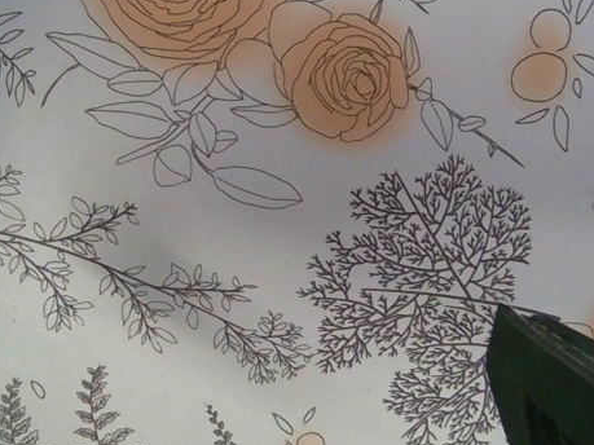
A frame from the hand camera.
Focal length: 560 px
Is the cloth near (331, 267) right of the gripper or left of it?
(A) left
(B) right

B

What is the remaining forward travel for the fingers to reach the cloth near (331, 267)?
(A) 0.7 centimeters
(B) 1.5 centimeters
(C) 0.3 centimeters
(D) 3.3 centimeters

D

